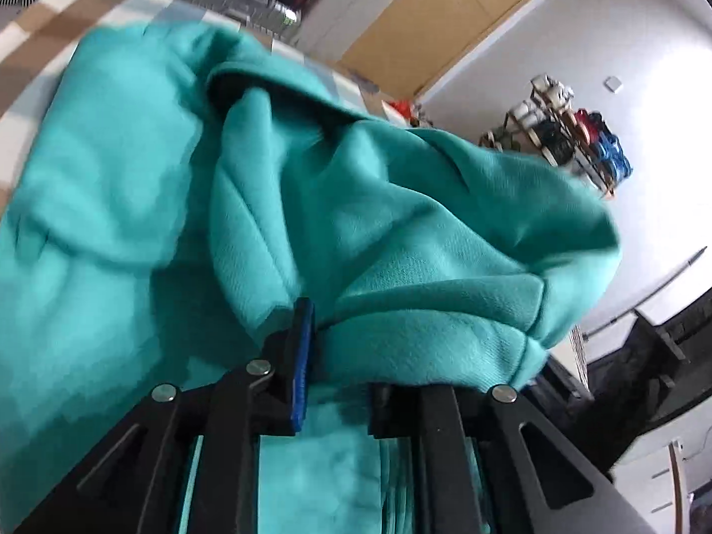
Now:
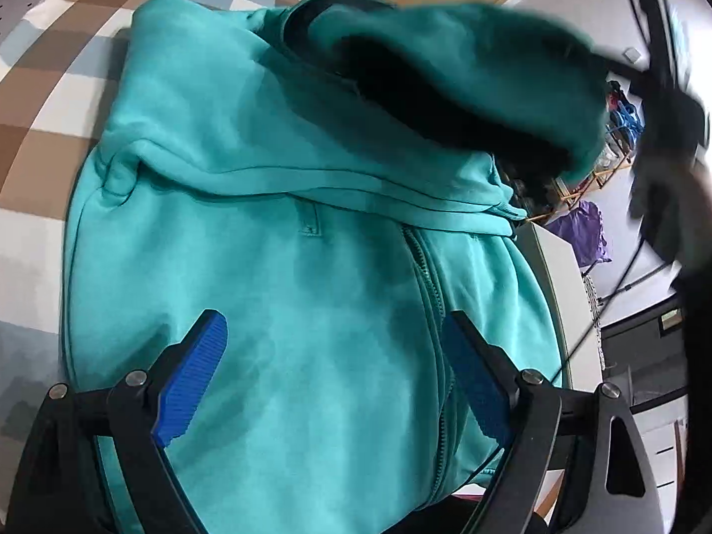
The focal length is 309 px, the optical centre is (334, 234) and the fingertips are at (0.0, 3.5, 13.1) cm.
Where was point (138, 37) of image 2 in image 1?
[66, 80]
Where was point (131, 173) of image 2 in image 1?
[38, 234]
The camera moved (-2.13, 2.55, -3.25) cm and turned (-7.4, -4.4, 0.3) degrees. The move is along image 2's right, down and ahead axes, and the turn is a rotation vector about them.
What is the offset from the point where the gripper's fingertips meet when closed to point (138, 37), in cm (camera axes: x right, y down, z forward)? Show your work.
Same point in image 1: (66, 80)
Lens distortion: too large to triangulate
Depth by eye ≈ 14.4 cm
Right of the camera ≈ -13.3 cm
Down from the camera ≈ -13.3 cm
From the fingertips = (right, down, depth) - fingertips = (-13.3, -13.3, 14.4) - (0.0, 3.5, 13.1) = (-13.3, -16.8, 1.3) cm
Is that point where the fingertips would close? no
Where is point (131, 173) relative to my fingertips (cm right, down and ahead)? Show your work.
Same point in image 1: (38, 234)
Lens distortion: too large to triangulate
Depth by eye ≈ 14.0 cm
Right of the camera ≈ -11.2 cm
Down from the camera ≈ -3.4 cm
From the fingertips = (right, down, depth) - fingertips = (-11.2, -3.4, 14.0) - (0.0, 3.5, 13.1) = (-11.2, -6.9, 0.9) cm
Is that point where the fingertips would close? no
